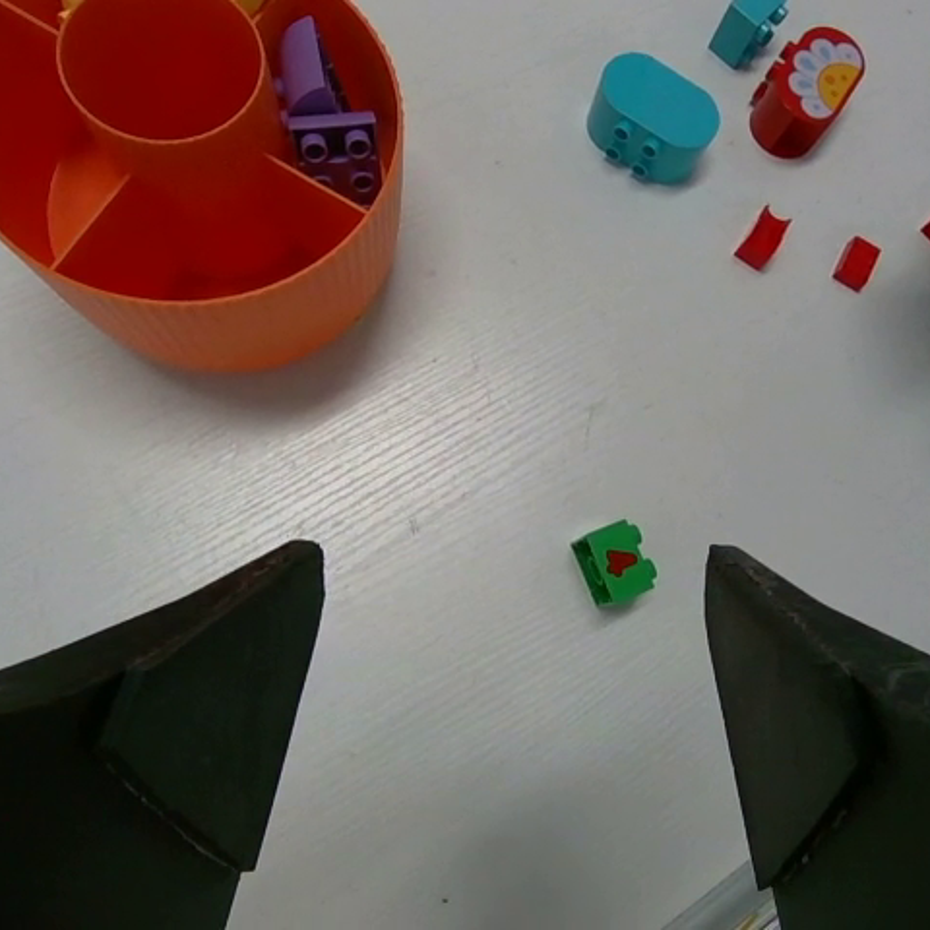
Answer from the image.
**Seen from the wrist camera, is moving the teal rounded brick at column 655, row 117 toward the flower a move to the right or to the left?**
right

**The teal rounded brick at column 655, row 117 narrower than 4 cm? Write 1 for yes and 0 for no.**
0

